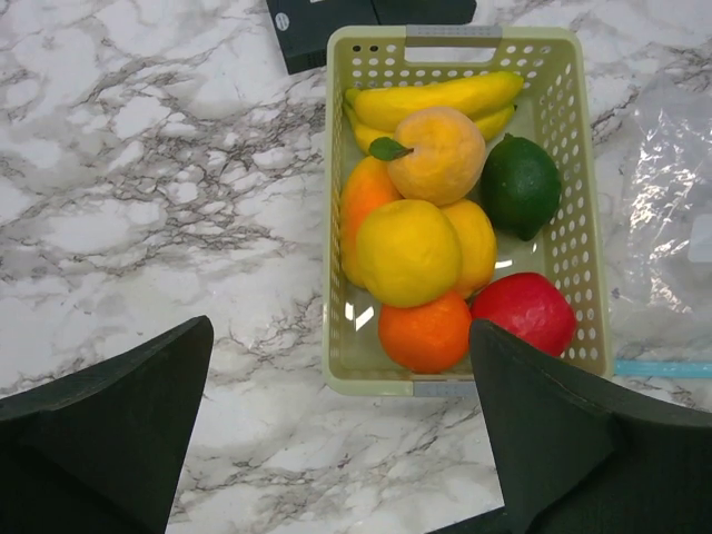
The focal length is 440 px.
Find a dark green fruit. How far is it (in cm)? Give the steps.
Position in the image: (520, 187)
Opposite edges: (502, 229), (540, 145)
Size in pixels = sqrt((540 - 502)**2 + (229 - 145)**2) = 92 px
True size ~ 7.6 cm
Depth = focal length * true size / size in pixels = 440 * 7.6 / 92 = 36.3 cm
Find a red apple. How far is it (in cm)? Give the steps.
Position in the image: (525, 312)
Opposite edges: (487, 288), (575, 329)
Size in pixels = sqrt((575 - 487)**2 + (329 - 288)**2) = 97 px
True size ~ 7.2 cm
Depth = focal length * true size / size in pixels = 440 * 7.2 / 97 = 32.7 cm
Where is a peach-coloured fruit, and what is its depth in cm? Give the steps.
Position in the image: (443, 156)
Opposite edges: (406, 147), (481, 166)
Size in pixels = sqrt((481 - 406)**2 + (166 - 147)**2) = 77 px
True size ~ 6.0 cm
Depth = focal length * true size / size in pixels = 440 * 6.0 / 77 = 34.3 cm
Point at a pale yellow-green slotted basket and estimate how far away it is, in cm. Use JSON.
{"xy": [590, 256], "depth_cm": 33.4}
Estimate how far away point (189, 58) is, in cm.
45.0
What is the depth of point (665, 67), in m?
0.446
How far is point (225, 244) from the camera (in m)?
0.413
